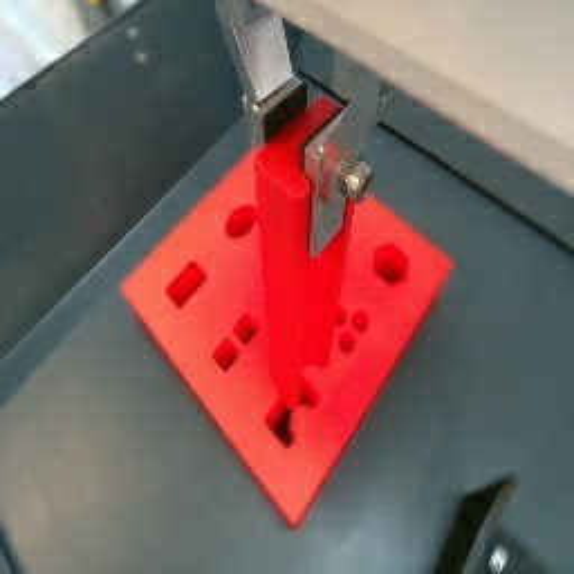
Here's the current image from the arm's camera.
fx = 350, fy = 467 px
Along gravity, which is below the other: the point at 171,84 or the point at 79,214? It's the point at 79,214.
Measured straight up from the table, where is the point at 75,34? It's 12 cm up.
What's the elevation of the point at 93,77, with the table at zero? Its height is 12 cm.
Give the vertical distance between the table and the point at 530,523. Its height is 0 cm.
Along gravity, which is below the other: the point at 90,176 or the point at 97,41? The point at 90,176 is lower.
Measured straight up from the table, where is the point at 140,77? It's 10 cm up.
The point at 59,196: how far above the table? Its height is 7 cm.
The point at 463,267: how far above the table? Its height is 0 cm.
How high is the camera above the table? It's 33 cm up.
